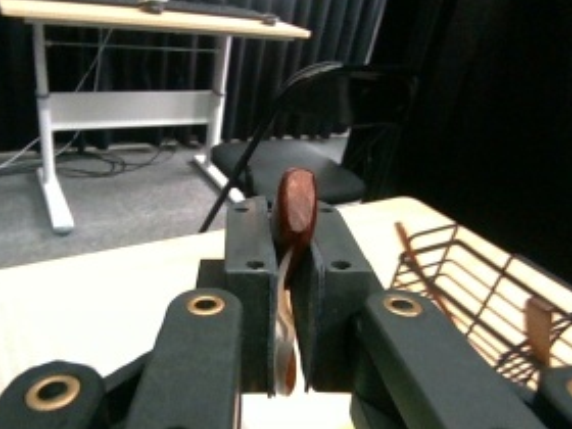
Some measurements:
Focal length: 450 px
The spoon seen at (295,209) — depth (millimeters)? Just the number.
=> 90
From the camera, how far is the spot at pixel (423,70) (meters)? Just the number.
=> 1.541
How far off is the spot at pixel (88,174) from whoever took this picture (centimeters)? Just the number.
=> 190.4
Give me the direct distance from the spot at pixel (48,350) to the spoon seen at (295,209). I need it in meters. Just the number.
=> 0.377
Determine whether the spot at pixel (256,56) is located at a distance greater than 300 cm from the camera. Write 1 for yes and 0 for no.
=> 0
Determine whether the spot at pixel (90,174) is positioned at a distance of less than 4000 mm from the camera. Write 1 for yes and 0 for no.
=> 1
